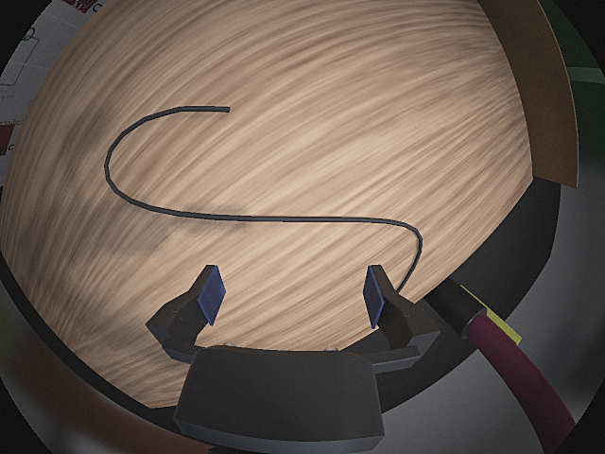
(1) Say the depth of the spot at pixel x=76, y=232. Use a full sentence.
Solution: The spot at pixel x=76, y=232 is at a depth of 14.6 cm.
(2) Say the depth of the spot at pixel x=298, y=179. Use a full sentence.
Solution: The spot at pixel x=298, y=179 is at a depth of 17.6 cm.
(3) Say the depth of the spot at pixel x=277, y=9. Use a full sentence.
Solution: The spot at pixel x=277, y=9 is at a depth of 11.6 cm.
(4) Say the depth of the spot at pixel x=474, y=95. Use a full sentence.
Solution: The spot at pixel x=474, y=95 is at a depth of 16.9 cm.
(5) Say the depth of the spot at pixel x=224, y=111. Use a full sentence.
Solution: The spot at pixel x=224, y=111 is at a depth of 14.2 cm.
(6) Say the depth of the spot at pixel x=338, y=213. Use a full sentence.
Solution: The spot at pixel x=338, y=213 is at a depth of 19.3 cm.
